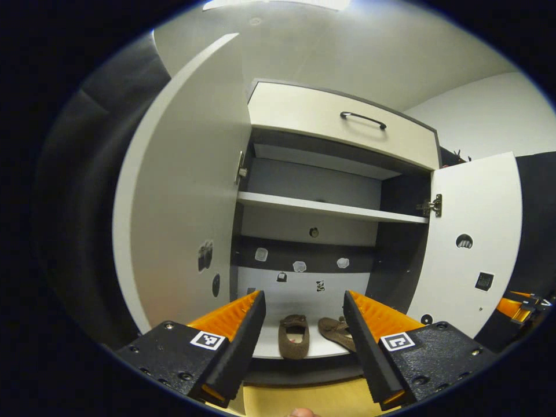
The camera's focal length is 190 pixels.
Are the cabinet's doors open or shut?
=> Both are open.
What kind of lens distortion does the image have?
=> Strong fisheye curvature with dark corners.
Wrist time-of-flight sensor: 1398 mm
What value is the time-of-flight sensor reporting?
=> 1398 mm
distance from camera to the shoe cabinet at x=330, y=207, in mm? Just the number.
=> 333
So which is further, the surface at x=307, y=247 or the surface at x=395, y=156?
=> surface at x=307, y=247
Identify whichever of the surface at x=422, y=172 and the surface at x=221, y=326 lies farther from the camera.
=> surface at x=422, y=172
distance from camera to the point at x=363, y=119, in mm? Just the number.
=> 320
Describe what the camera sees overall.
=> A wide-angle view shows a white and dark grey cabinet with its two doors swung open and a drawer front above. A pair of brown shoes sits at the bottom, and the upper shelf is mostly bare. Two black and orange gripper fingers with printed square markers reach in from the lower edge.
